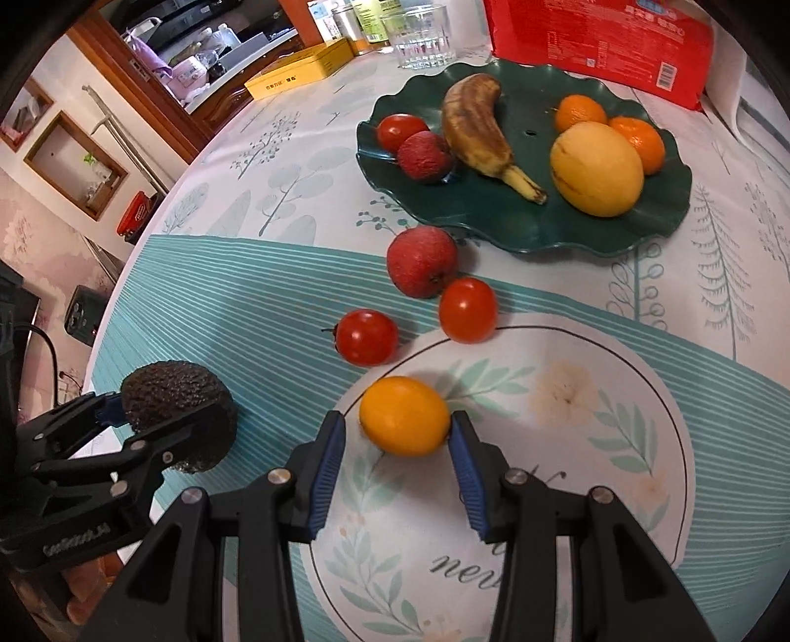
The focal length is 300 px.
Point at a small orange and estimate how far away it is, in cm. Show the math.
Pixel: (403, 416)
Endpoints: (359, 406), (450, 427)
Apparent span = sqrt((450 - 359)^2 + (427 - 406)^2) = 93 px
Physical span: about 3.6 cm
Depth = focal length * physical span / apparent span = 300 * 3.6 / 93 = 11.6 cm
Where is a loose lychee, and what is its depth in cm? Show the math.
Pixel: (420, 260)
Endpoints: (396, 286), (448, 234)
Apparent span = sqrt((448 - 396)^2 + (286 - 234)^2) = 74 px
Physical span: about 3.4 cm
Depth = focal length * physical span / apparent span = 300 * 3.4 / 74 = 13.8 cm
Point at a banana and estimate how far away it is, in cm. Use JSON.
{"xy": [475, 129], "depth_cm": 13.6}
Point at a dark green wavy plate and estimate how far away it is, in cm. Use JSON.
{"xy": [494, 233], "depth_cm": 13.1}
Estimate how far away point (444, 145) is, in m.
0.148
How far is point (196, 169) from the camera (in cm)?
33.4
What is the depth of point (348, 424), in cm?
14.1
